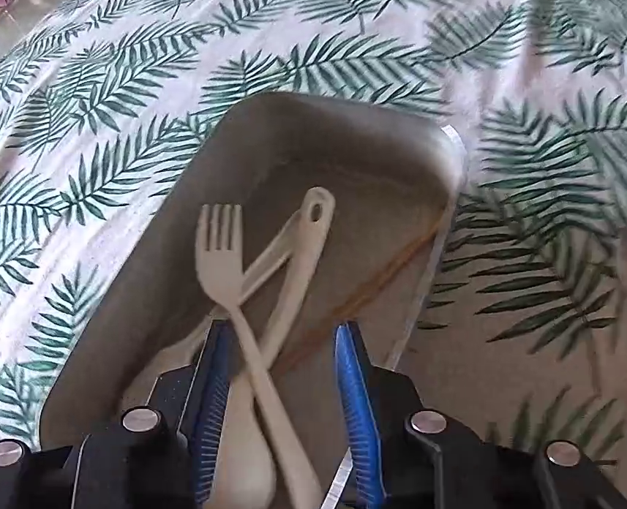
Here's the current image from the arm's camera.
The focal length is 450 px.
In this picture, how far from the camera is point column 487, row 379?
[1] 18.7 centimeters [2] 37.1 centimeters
1

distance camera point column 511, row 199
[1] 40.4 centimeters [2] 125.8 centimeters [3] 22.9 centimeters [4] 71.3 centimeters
3

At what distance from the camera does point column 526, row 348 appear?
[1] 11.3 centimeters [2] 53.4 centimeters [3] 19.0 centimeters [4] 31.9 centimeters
3

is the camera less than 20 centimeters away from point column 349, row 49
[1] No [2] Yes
1

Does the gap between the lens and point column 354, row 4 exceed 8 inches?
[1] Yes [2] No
1

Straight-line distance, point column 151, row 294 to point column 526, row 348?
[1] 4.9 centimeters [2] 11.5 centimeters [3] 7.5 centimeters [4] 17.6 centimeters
4

